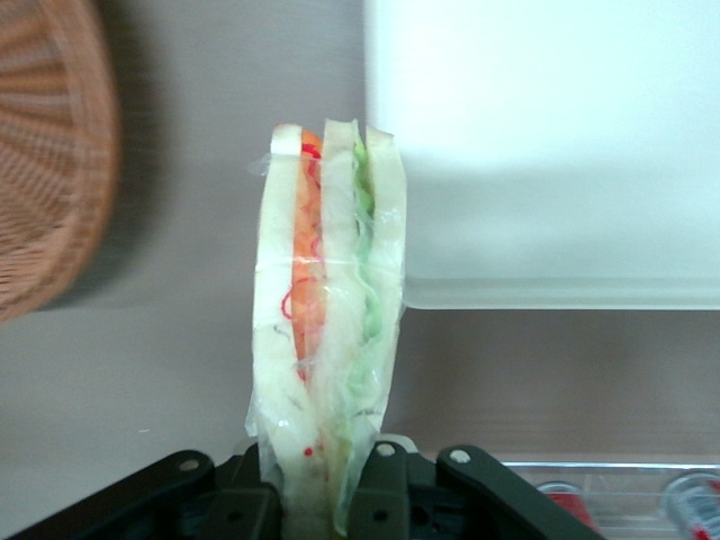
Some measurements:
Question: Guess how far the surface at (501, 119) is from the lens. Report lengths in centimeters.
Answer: 26.0 cm

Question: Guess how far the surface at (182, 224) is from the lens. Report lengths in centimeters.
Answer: 29.9 cm

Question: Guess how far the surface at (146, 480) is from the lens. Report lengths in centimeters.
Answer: 10.3 cm

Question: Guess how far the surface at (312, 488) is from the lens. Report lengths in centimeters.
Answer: 9.8 cm

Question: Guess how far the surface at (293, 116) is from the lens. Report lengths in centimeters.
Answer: 26.9 cm

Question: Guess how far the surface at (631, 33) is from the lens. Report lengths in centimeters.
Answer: 23.8 cm

